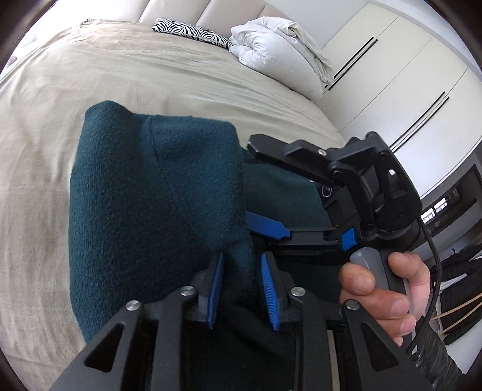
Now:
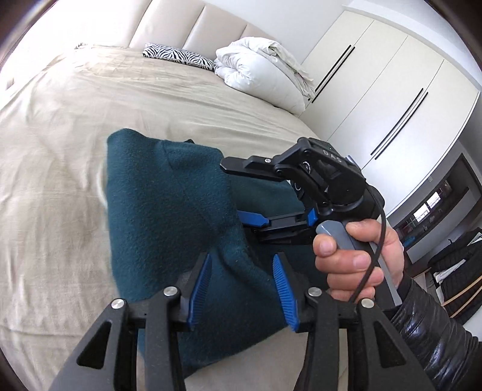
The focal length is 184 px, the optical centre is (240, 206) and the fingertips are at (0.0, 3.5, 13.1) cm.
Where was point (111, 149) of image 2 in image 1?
[85, 128]
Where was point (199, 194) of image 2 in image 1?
[193, 199]
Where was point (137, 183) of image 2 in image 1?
[105, 181]
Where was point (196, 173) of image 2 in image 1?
[193, 162]
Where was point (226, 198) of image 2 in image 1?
[230, 203]
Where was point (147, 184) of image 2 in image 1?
[121, 182]
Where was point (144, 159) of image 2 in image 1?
[122, 144]
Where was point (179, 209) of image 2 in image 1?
[163, 223]
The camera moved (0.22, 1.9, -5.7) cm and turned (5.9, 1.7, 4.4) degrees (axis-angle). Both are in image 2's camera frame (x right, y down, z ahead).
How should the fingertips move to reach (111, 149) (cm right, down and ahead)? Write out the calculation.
Match in image 1: (85, 128)
Lens distortion: too large to triangulate
Depth by eye ~ 19.0 cm
Right of the camera ~ -16.8 cm
Down from the camera ~ -7.4 cm
Offset = (right, down, depth) - fingertips = (-16.8, -7.4, 19.0) - (0.0, 3.5, 13.1) = (-16.8, -10.9, 5.9) cm
Is that point where the fingertips would close? no
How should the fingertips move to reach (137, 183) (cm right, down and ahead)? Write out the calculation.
Match in image 1: (105, 181)
Lens distortion: too large to triangulate
Depth by eye ~ 17.2 cm
Right of the camera ~ -10.9 cm
Down from the camera ~ -2.4 cm
Offset = (right, down, depth) - fingertips = (-10.9, -2.4, 17.2) - (0.0, 3.5, 13.1) = (-10.9, -5.9, 4.1) cm
Is that point where the fingertips would close? no
